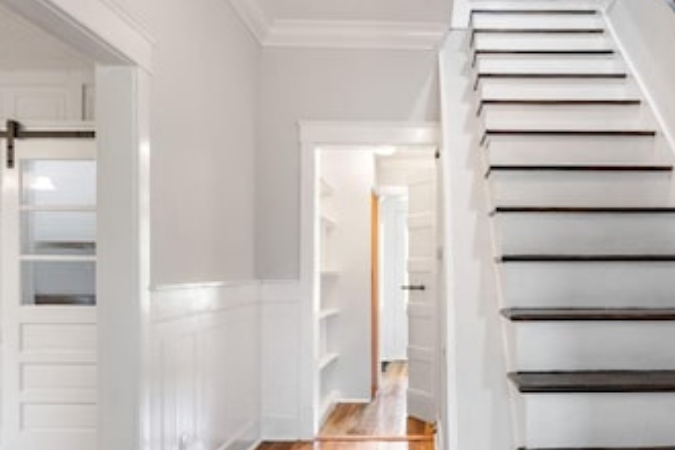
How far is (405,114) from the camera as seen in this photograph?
16.0 feet

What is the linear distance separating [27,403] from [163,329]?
1.70 m

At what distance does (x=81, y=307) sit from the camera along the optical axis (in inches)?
167

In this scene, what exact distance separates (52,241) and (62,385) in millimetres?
848

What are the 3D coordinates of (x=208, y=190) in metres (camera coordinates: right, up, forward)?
(-0.66, 0.18, 3.78)

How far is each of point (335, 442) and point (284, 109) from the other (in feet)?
7.56

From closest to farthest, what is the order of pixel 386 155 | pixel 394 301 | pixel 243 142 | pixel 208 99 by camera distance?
pixel 208 99, pixel 243 142, pixel 386 155, pixel 394 301

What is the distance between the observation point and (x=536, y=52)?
3783 mm

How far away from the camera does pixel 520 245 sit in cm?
258

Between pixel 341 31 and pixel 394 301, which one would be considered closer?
pixel 341 31

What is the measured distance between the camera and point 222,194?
406cm

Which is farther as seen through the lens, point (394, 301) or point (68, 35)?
point (394, 301)

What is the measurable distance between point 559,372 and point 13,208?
11.5 feet

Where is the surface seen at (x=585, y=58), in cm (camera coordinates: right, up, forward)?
(138, 93, 370)

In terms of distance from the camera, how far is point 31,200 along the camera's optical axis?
14.5 ft

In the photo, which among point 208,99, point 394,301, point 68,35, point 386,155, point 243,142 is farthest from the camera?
point 394,301

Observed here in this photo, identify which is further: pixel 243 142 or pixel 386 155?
pixel 386 155

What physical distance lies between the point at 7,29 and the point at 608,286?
3.34m

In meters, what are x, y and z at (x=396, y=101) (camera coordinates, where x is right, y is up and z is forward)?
(0.43, 0.87, 4.88)

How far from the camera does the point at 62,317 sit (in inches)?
167

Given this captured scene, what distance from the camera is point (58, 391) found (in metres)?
4.23

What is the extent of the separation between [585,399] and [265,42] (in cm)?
375

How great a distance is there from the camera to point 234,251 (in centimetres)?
429
